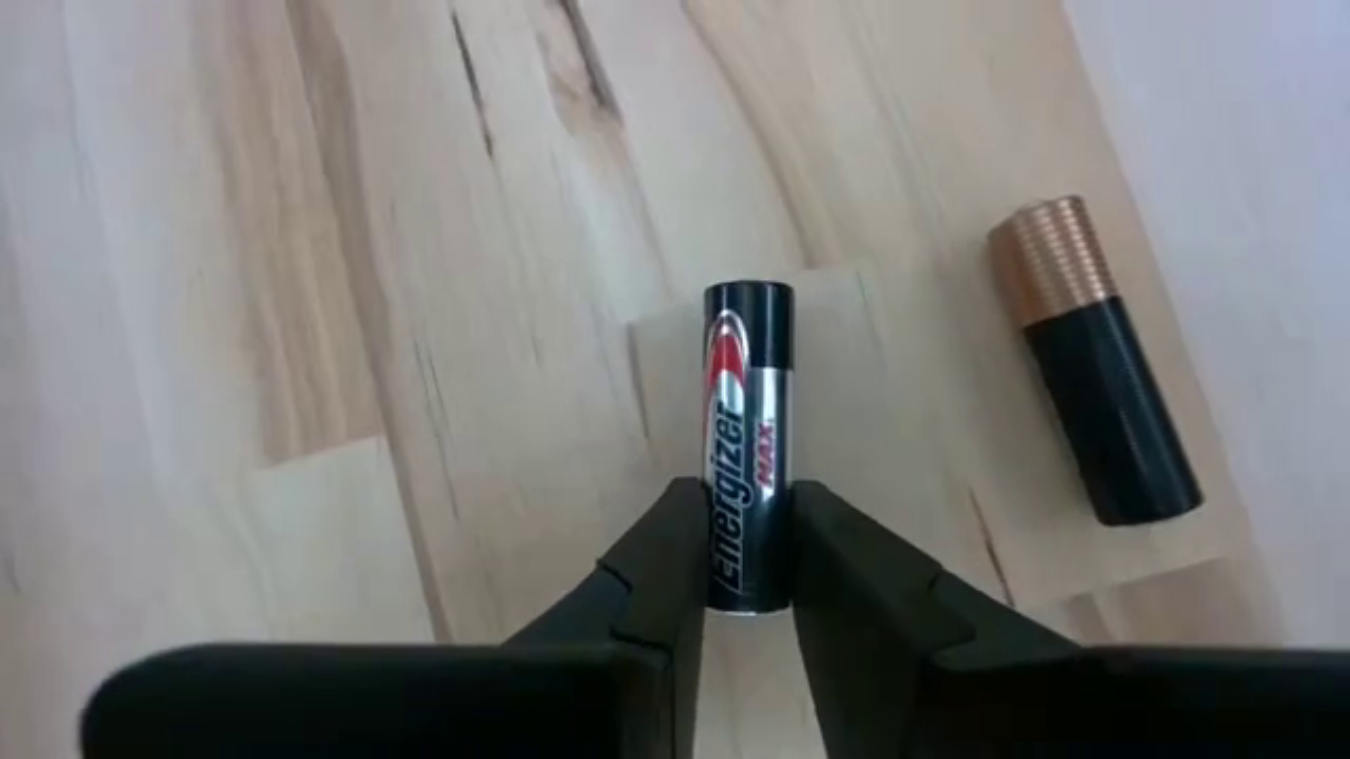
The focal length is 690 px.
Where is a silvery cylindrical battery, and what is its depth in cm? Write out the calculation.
Location: (747, 306)
Edge pixels: (747, 281), (747, 612)
Span in pixels = 612 - 281 = 331 px
True span: about 4.7 cm
Depth = focal length * true span / span in pixels = 690 * 4.7 / 331 = 9.8 cm
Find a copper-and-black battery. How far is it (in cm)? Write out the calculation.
Location: (1066, 304)
Edge pixels: (1028, 208), (1155, 520)
Span in pixels = sqrt((1155 - 1028)^2 + (520 - 208)^2) = 337 px
True span: about 4.9 cm
Depth = focal length * true span / span in pixels = 690 * 4.9 / 337 = 10.0 cm
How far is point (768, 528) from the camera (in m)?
0.096
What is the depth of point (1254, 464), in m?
0.105
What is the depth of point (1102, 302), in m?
0.099
